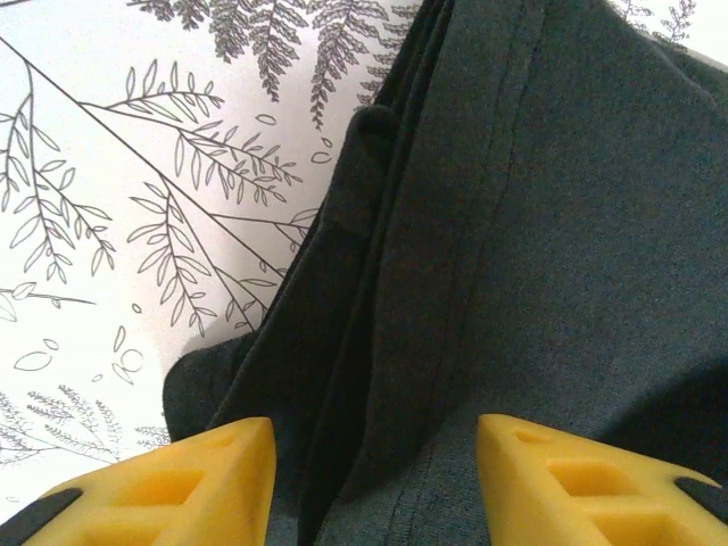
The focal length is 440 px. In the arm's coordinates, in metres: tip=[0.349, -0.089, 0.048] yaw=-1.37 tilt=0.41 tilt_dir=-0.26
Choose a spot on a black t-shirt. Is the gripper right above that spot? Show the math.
Black t-shirt: pixel (514, 255)
Going straight down, the gripper lands at: (355, 391)
Gap right in the picture ≈ 0.046 m
Gap up in the picture ≈ 0.036 m
Picture right, in the arm's axes = (cos(yaw), sin(yaw)) = (cos(-1.37), sin(-1.37)) = (0.199, -0.980)
Picture up, in the arm's axes = (-sin(yaw), cos(yaw)) = (0.980, 0.199)
Move = gap right · picture right + gap up · picture up = 0.046 · (0.199, -0.980) + 0.036 · (0.980, 0.199) = (0.044, -0.038) m
New position = tip + move = (0.349, -0.089) + (0.044, -0.038) = (0.393, -0.127) m
Distance to move = √(0.044² + (-0.038)²) = 0.058 m
Lined up (within 0.02 m)? 0.058 ≥ 0.02, so no
